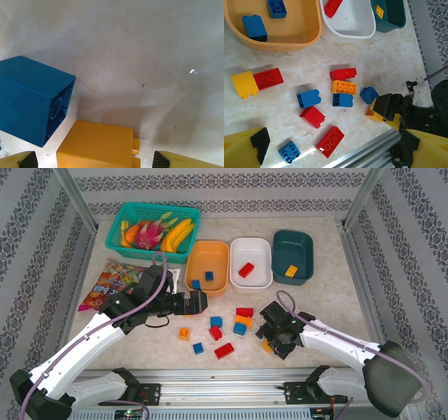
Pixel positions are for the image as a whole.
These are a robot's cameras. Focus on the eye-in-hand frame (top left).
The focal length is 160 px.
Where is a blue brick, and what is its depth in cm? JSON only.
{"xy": [22, 105], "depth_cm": 7.2}
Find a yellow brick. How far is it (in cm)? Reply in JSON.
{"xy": [96, 159], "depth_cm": 7.7}
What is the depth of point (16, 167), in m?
0.071
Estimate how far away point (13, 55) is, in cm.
9.9
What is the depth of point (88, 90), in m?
0.097
